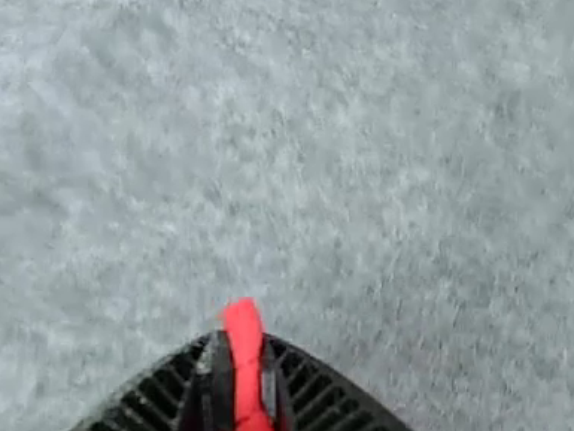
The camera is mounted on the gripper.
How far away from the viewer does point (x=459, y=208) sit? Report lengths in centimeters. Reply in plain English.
The estimated depth of point (x=459, y=208) from the camera is 24.1 cm.
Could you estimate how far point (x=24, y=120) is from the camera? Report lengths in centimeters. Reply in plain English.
The camera is separated from point (x=24, y=120) by 21.9 cm.
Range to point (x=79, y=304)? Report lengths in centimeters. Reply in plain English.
The distance from the camera to point (x=79, y=304) is 20.6 cm.
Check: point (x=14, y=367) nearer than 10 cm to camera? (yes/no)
no
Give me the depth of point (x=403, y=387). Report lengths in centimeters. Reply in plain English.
Point (x=403, y=387) is at a depth of 22.0 cm.
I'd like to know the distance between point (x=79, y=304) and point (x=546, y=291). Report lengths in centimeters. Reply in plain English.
Between point (x=79, y=304) and point (x=546, y=291), the distance is 15.8 cm.
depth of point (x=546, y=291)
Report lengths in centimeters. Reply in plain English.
As far as I can tell, point (x=546, y=291) is 23.9 cm from the camera.
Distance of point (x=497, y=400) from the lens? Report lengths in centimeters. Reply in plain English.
Point (x=497, y=400) sits 22.5 cm from the camera.
